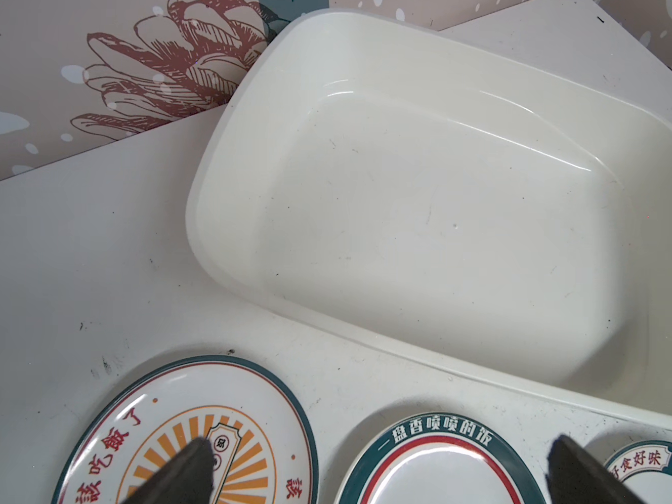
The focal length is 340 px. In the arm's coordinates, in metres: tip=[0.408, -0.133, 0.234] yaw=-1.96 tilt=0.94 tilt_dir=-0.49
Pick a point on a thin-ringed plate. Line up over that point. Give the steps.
Thin-ringed plate: at (441, 501)
Spot straight below the gripper: (343, 448)
Offset right in the image ~ 0.080 m
Offset up in the image ~ -0.037 m
Image right, in the arm's axes = (cos(yaw), sin(yaw)) = (cos(-1.96), sin(-1.96)) = (-0.379, -0.925)
Image up, in the arm's axes = (-sin(yaw), cos(yaw)) = (0.925, -0.379)
Move = offset right * image right + offset up * image up = 0.080 * (-0.379, -0.925) + (-0.037) * (0.925, -0.379) = (-0.065, -0.060) m
Goal = tip + move = (0.408, -0.133) + (-0.065, -0.060) = (0.343, -0.193) m
Length of the move = sqrt((-0.065)**2 + (-0.060)**2) = 0.088 m
Lined up before moving (within 0.02 m)? 0.088 >= 0.02, so no
